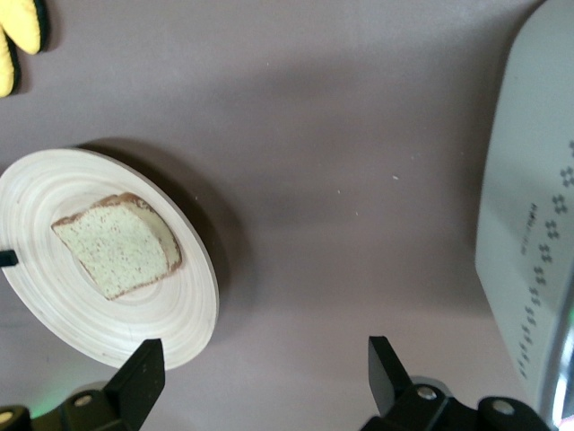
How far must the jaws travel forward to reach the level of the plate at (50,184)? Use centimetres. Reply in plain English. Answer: Roughly 23.2 centimetres ahead of the tips.
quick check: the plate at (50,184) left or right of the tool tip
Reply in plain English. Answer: Pretty sure it's left.
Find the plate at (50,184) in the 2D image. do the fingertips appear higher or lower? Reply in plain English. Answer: In the 2D image, the fingertips appear lower than the plate at (50,184).
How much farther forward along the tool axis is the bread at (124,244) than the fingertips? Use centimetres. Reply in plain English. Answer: 22.3 centimetres along the approach axis.
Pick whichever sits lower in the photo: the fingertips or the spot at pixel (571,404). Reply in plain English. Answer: The spot at pixel (571,404) is lower in the photo.
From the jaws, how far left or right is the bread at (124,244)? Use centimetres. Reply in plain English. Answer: Best guess: 17.0 centimetres left.
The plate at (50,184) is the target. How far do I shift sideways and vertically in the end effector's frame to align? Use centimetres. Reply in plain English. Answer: Move the gripper 25.3 centimetres left and 7.0 centimetres up.
